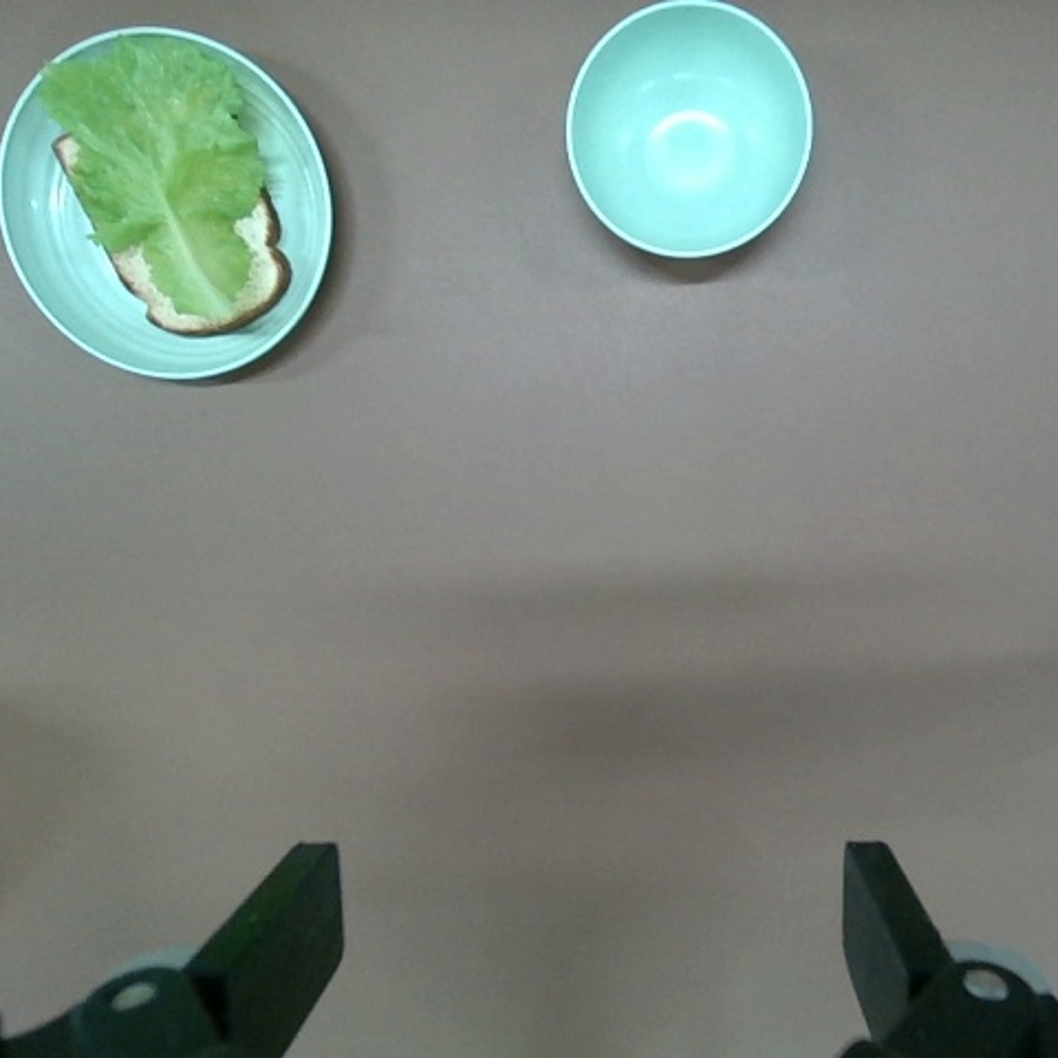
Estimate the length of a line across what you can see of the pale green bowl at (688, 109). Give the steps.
Physical span ≈ 13.6 cm
Opposite edges: (567, 128), (812, 128)
Apparent span = 812 − 567 = 245 px
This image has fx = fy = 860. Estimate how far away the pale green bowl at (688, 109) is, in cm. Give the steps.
Distance = focal length × physical span / apparent span = 860 × 13.6 / 245 = 47.7 cm
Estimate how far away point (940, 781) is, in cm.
57.8
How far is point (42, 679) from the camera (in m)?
0.58
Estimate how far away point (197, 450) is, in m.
0.55
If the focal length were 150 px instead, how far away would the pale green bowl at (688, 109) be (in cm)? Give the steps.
Distance = focal length × physical span / apparent span = 150 × 13.6 / 245 = 8.3 cm
